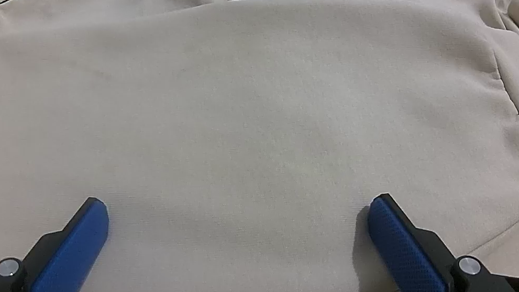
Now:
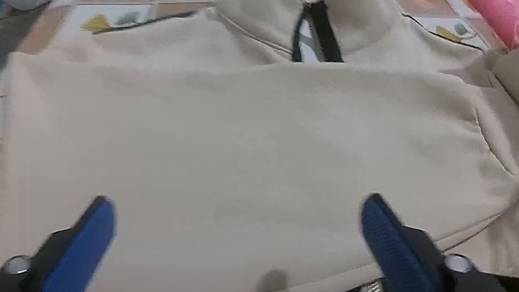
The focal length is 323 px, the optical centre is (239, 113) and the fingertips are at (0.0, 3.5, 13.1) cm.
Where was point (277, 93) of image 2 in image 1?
[209, 42]
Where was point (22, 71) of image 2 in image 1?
out of view
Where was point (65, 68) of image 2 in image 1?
out of view
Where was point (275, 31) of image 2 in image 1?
out of view
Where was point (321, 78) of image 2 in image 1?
[273, 19]
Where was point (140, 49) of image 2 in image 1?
[48, 11]
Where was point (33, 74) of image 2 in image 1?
out of view
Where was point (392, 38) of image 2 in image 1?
out of view
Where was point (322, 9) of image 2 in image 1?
out of view
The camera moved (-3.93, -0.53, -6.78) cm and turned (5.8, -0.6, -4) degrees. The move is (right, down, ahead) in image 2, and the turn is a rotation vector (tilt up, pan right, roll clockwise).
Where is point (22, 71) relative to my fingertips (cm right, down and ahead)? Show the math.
Match in image 1: out of view, so can't triangulate
Depth by eye ~ 20.4 cm
Right of the camera ~ -16.6 cm
Down from the camera ~ -3.2 cm
From the fingertips = (right, down, depth) - fingertips = (-16.6, -3.2, 20.4) - (0.0, 3.5, 13.1) = (-16.6, -6.7, 7.3) cm
Between the fingers? no
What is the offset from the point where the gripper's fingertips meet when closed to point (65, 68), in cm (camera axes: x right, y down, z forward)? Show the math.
Match in image 1: out of view, so can't triangulate
Depth by eye ~ 21.8 cm
Right of the camera ~ -13.3 cm
Down from the camera ~ -3.4 cm
From the fingertips = (right, down, depth) - fingertips = (-13.3, -3.4, 21.8) - (0.0, 3.5, 13.1) = (-13.3, -6.9, 8.7) cm
Between the fingers? no
